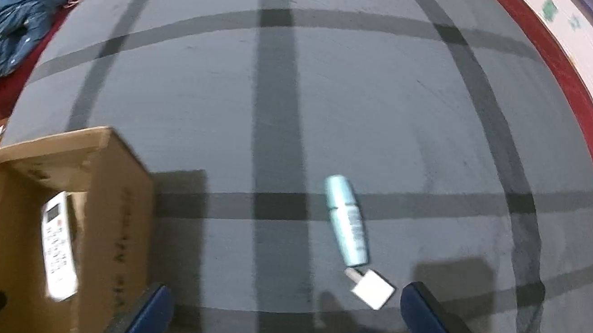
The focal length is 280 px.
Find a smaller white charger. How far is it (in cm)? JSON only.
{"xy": [372, 289], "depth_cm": 23.1}
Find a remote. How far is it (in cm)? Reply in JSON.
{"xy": [58, 244], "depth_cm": 23.7}
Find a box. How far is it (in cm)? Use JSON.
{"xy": [122, 216], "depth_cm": 20.9}
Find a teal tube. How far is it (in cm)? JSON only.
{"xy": [347, 226], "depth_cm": 25.0}
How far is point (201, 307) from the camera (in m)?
0.244
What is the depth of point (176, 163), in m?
0.289
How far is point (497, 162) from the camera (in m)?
0.277
